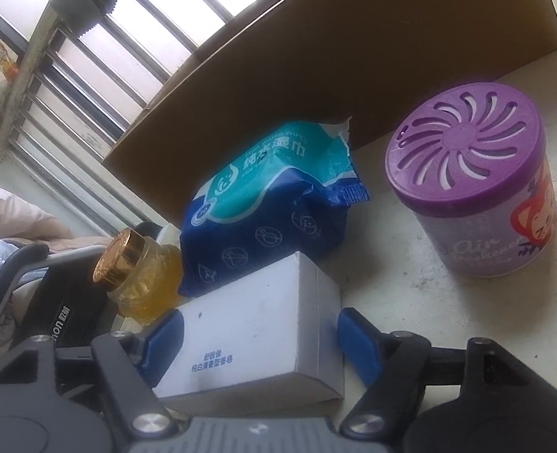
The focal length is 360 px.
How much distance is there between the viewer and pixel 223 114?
277 mm

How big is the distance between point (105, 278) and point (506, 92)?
1.023 feet

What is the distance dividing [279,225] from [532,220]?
135 millimetres

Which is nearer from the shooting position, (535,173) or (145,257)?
(535,173)

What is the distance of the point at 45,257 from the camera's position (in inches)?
21.30

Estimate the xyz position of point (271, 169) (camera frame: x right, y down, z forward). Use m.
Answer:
(-0.004, -0.033, 0.210)

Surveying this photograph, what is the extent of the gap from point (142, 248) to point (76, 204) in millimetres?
1502

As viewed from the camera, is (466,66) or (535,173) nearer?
(535,173)

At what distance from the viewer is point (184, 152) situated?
12.14 inches

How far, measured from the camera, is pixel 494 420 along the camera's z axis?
0.173 ft

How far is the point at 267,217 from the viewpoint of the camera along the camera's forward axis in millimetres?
209

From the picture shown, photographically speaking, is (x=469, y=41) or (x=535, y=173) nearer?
(x=535, y=173)

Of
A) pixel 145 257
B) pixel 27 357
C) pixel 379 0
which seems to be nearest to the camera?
pixel 27 357

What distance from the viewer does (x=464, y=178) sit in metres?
0.123

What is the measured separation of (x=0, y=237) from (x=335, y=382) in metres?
0.762

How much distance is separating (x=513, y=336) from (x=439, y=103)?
11.1 centimetres

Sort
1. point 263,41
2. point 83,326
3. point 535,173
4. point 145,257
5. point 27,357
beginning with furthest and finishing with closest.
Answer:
point 83,326
point 145,257
point 263,41
point 535,173
point 27,357

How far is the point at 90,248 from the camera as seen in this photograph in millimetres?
614

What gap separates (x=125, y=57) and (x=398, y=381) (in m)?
1.065

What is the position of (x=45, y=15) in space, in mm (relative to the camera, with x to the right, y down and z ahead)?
(-669, -626, 778)

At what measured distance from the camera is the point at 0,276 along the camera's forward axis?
18.28 inches

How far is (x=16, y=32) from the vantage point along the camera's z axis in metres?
0.968

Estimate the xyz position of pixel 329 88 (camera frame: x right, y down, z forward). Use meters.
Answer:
(0.038, -0.100, 0.252)
